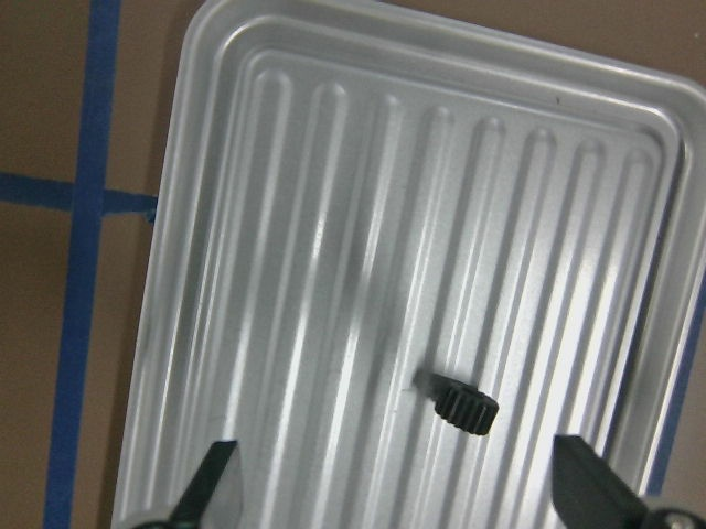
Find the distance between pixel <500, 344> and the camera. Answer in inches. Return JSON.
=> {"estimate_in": 7.8}
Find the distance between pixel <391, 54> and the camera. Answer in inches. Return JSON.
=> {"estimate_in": 7.1}
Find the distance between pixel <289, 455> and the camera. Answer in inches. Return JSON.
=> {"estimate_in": 7.7}
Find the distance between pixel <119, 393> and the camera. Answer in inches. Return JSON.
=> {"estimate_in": 7.4}
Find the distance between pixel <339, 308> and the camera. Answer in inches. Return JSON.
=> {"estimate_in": 7.5}
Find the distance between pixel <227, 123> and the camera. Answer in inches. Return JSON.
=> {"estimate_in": 7.0}
